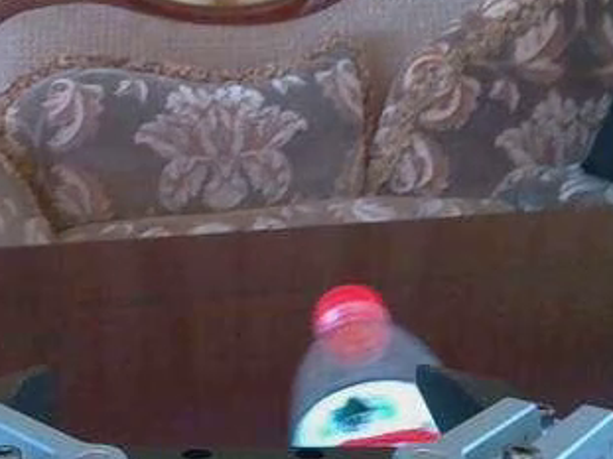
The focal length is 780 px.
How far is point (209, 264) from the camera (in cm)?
47.4
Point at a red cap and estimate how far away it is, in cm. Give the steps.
Position in the image: (347, 304)
Endpoints: (314, 313), (381, 299)
Apparent size = √((381 − 314)² + (313 − 299)²) = 68 px
Physical size ≈ 3.1 cm
Depth = focal length × physical size / apparent size = 780 × 3.1 / 68 = 35.6 cm
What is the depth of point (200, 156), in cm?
140.8
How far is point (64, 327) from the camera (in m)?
0.420
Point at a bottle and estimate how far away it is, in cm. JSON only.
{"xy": [357, 396], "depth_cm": 27.7}
